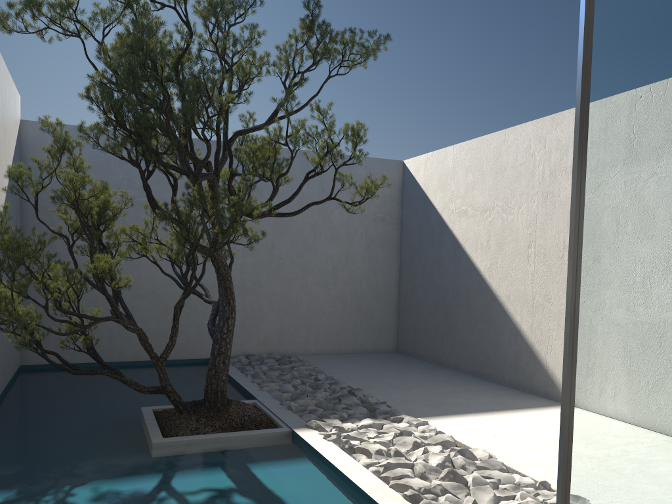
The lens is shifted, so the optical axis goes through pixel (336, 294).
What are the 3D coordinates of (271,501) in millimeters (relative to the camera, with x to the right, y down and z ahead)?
(-351, 1124, 3154)

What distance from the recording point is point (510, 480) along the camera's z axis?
339 centimetres

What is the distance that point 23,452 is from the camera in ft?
12.5

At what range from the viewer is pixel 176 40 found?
13.7 feet

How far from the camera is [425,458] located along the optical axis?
3.68 meters

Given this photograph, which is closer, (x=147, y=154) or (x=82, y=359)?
(x=147, y=154)

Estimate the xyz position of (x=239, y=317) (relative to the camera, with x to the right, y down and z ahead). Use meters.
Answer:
(-1.25, 0.31, 7.54)

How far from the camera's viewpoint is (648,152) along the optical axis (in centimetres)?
212

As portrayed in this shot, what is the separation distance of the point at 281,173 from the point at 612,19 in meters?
2.13

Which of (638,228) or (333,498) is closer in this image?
(638,228)

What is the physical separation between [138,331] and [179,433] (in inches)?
31.2

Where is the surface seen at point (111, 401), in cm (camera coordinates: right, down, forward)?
(-202, 97, 522)

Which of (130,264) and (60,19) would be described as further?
(130,264)

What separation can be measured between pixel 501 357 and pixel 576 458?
4.33m

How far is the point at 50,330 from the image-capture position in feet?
11.1

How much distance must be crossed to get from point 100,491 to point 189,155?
2211mm

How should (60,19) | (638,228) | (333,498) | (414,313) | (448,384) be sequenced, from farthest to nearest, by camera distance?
(414,313), (448,384), (60,19), (333,498), (638,228)

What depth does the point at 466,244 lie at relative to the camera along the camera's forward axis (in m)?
6.91

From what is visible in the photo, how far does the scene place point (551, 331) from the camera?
5.62 meters

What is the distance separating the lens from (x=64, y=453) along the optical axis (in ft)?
12.5

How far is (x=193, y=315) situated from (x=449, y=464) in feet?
14.9

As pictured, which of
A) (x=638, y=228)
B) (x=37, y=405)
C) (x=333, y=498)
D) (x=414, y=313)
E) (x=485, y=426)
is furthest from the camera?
(x=414, y=313)

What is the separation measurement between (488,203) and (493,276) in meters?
0.83
